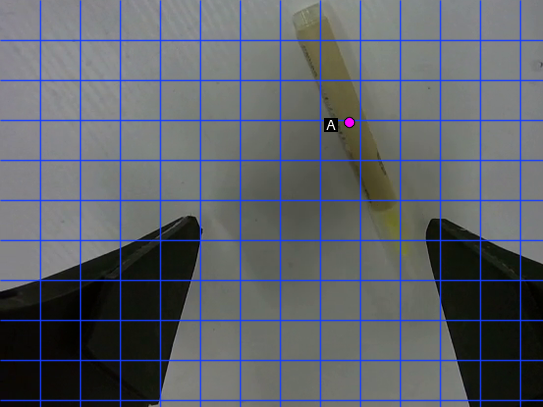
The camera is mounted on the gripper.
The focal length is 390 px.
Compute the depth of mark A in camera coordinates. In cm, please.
Around 14.7 cm.
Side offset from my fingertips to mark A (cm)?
Approximately 1.4 cm to the right.
